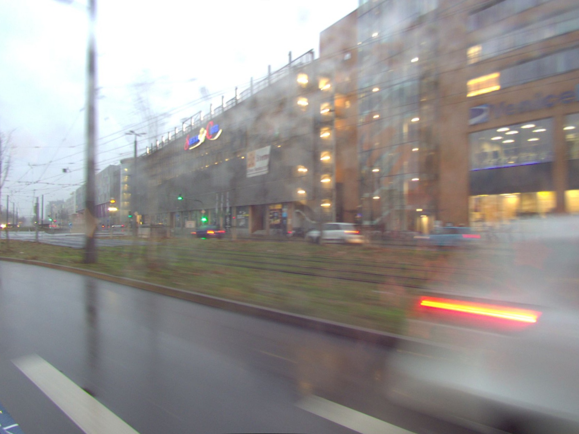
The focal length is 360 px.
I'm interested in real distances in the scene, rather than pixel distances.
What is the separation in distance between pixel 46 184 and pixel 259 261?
31541 mm

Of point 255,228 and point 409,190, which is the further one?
point 255,228

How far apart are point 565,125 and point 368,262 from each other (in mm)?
26513

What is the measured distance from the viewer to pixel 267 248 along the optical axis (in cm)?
2285

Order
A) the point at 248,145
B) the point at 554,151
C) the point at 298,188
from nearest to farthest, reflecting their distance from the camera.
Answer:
the point at 554,151 < the point at 298,188 < the point at 248,145

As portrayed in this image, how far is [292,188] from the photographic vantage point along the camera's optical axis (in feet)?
165

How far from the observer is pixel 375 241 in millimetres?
23202

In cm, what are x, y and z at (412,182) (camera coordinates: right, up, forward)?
(1364, 376, 4110)

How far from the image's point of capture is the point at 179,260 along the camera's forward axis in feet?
51.0

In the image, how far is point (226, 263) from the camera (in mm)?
14637

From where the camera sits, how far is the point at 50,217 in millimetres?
63489

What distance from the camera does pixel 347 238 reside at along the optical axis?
23.0 m

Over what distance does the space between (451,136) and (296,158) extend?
62.0 ft

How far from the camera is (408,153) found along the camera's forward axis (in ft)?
124

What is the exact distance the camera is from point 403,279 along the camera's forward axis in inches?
409

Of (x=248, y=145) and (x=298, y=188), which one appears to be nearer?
(x=298, y=188)

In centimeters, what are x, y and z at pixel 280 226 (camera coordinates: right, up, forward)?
(-133, -141, 5237)

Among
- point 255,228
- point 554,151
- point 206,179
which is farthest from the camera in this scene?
point 206,179

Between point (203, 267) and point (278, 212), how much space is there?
133 feet

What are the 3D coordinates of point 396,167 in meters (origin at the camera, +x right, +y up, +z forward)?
(11.16, 5.09, 38.75)

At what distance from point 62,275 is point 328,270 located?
322 inches

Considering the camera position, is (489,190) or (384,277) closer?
(384,277)

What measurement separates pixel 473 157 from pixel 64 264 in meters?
36.2
